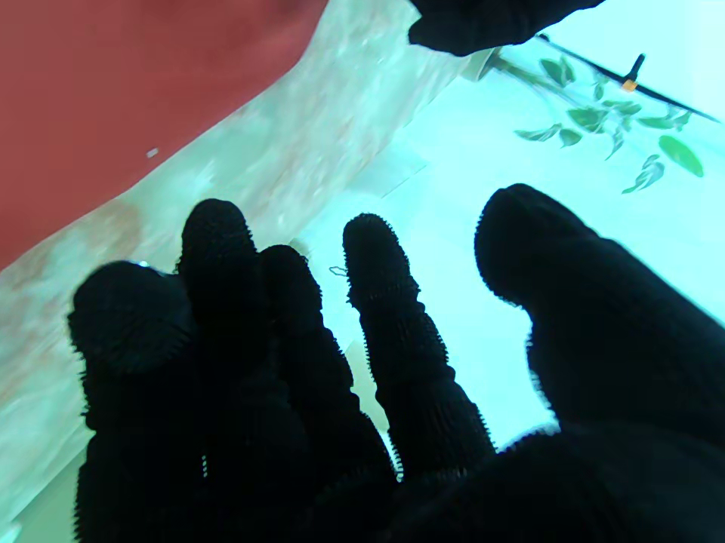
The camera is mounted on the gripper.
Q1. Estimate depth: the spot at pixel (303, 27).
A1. about 27.1 centimeters

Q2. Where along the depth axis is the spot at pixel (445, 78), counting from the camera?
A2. about 78.1 centimeters

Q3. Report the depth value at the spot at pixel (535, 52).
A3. about 97.1 centimeters

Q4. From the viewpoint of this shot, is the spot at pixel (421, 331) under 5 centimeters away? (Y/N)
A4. N

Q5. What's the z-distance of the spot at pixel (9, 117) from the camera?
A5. about 15.4 centimeters

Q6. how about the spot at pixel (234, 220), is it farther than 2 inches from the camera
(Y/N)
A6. Y

